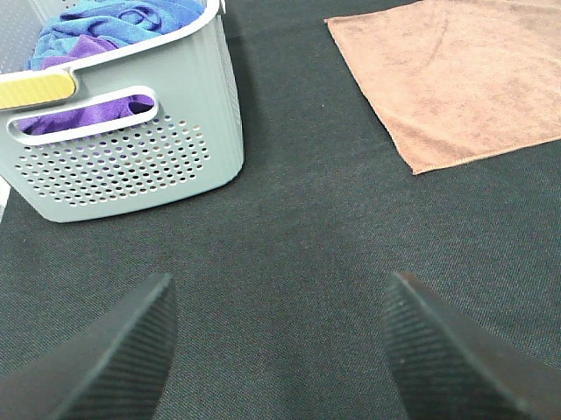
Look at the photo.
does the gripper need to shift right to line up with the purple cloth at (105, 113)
No.

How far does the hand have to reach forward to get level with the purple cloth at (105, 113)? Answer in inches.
11.7 inches.

